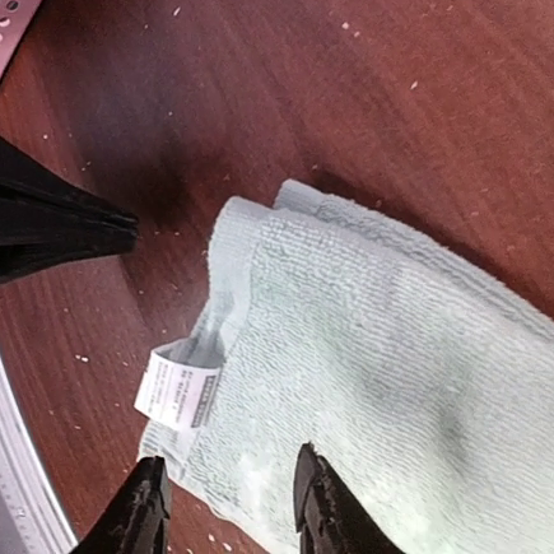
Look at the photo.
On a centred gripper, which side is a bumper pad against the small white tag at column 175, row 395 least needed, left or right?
Right.
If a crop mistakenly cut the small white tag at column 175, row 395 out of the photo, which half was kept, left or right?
Right.
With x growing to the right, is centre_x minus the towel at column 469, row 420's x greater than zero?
No.
